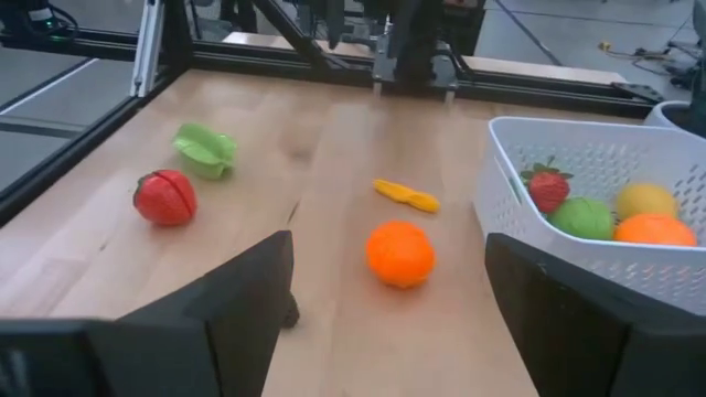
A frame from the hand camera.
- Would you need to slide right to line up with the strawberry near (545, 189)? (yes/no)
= Yes
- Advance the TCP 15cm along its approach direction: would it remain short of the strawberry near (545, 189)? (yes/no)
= Yes
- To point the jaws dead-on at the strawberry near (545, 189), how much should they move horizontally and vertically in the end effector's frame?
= Right 16.3cm; down 5.2cm
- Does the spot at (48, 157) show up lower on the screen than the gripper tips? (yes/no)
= No
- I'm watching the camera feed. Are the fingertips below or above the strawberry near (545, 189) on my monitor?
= Below
